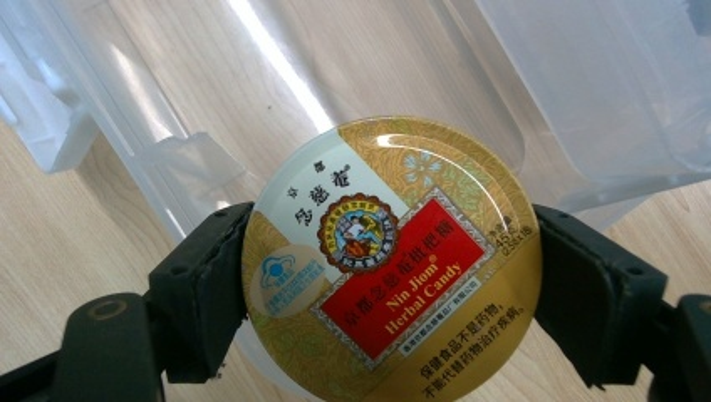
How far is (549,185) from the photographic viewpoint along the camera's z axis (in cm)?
23.6

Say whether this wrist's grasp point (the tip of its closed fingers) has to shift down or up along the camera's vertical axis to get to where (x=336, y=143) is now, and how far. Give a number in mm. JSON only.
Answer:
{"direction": "up", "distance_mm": 19}

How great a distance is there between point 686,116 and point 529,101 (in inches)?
4.73

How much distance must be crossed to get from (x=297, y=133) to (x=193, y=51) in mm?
75

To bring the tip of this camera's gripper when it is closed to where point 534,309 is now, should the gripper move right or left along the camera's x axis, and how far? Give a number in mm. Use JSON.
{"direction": "right", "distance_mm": 30}

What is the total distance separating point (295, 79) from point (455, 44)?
103mm

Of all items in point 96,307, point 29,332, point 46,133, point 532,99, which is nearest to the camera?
point 96,307

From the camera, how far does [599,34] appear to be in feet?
0.81

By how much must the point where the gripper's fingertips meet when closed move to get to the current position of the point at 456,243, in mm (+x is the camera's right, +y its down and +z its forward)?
(12, 2, -36)

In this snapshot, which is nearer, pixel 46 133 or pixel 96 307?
pixel 96 307

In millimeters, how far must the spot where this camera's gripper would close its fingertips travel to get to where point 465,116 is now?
144

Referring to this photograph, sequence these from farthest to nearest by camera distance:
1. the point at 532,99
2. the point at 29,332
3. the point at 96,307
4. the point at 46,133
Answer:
1. the point at 532,99
2. the point at 29,332
3. the point at 46,133
4. the point at 96,307

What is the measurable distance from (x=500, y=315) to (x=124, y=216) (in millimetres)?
198

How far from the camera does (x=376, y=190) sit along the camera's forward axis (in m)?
0.08

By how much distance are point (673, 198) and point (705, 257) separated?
0.05 m

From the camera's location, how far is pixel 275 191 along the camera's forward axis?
0.08m

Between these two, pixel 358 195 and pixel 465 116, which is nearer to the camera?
pixel 358 195

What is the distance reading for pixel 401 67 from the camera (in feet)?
0.73

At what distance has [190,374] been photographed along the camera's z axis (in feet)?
0.22

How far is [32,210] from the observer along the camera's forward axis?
0.626 feet

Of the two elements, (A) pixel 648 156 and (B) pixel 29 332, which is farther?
(A) pixel 648 156

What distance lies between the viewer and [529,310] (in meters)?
0.08

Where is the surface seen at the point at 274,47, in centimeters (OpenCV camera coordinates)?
(-4.7, -9.0, 21.3)

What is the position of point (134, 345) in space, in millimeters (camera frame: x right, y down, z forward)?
(-32, 21, 53)

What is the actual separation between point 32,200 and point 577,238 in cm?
24.6

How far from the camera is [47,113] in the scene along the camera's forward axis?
143mm

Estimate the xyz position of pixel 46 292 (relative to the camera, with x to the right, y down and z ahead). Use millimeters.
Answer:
(-162, 48, 190)
